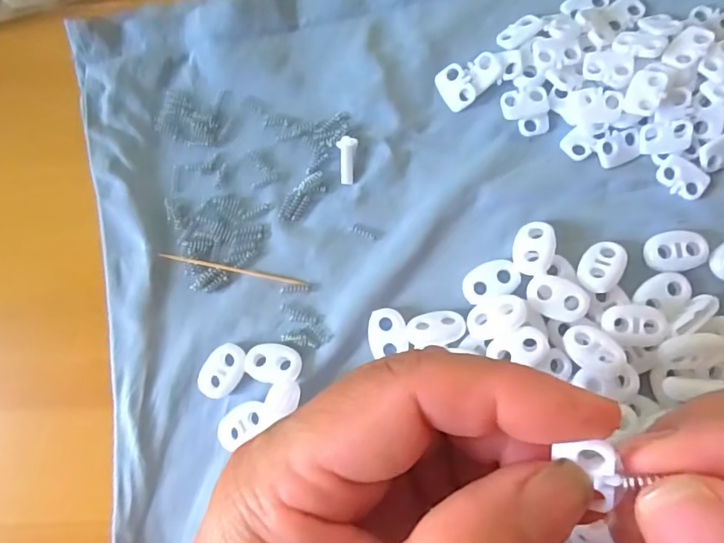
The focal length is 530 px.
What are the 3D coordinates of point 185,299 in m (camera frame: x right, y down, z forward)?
(-0.073, 0.012, 0.221)

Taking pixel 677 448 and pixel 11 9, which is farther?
pixel 11 9

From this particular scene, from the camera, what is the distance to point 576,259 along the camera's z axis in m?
0.204

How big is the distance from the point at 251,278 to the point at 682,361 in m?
0.165

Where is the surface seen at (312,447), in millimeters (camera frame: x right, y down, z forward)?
(-10, 35, 106)

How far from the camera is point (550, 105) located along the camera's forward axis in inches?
8.41

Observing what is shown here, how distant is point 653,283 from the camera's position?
0.201 m

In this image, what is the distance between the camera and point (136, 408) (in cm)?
21.5

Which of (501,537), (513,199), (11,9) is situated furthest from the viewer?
(11,9)

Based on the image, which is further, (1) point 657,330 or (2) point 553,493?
(1) point 657,330

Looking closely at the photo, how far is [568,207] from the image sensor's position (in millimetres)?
211

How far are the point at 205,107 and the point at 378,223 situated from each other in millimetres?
92

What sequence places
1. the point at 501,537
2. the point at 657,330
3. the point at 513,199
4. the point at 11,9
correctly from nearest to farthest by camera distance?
the point at 501,537
the point at 657,330
the point at 513,199
the point at 11,9

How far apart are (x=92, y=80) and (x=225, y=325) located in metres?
0.124

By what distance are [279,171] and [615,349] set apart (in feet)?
0.480

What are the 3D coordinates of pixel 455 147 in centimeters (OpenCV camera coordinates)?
(3.9, -5.1, 21.9)

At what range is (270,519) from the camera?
0.104 meters

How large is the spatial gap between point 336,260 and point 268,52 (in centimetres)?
9.6

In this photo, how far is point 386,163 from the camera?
219mm

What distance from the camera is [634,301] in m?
0.201

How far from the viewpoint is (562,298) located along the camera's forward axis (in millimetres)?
197

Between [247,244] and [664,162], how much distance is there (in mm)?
169

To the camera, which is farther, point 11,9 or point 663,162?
point 11,9
